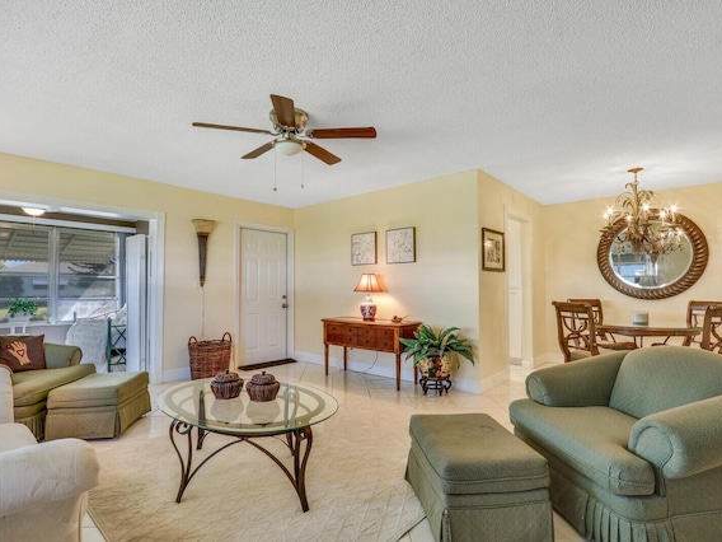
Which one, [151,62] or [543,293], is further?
[543,293]

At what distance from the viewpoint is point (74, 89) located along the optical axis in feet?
7.97

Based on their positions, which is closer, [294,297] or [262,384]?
[262,384]

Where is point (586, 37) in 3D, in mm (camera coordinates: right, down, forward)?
(1123, -1161, 1938)

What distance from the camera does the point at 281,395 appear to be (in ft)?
8.10

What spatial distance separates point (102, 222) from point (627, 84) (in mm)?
6739

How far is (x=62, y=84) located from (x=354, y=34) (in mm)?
1838

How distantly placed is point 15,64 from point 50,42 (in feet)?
1.23

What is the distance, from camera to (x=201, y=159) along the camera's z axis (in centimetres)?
372

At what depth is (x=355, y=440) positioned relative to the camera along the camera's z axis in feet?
9.34

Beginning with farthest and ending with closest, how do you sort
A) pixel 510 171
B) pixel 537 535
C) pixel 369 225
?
pixel 369 225, pixel 510 171, pixel 537 535

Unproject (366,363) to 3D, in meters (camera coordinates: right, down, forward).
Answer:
(0.07, 1.20, 5.05)

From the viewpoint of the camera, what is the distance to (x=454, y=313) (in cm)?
425

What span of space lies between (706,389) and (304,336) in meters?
4.68

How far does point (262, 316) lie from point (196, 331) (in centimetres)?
100

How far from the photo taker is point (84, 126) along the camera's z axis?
9.72 ft

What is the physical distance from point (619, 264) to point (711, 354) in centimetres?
351

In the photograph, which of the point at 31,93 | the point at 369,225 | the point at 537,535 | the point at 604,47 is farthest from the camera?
the point at 369,225

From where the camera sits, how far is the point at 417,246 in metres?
4.59

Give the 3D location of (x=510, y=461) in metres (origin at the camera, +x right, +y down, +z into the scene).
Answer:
(0.63, 0.80, 1.63)

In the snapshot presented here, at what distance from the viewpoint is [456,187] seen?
4219mm

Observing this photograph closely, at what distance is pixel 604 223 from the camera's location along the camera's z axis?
523cm

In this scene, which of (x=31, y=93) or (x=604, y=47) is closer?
(x=604, y=47)
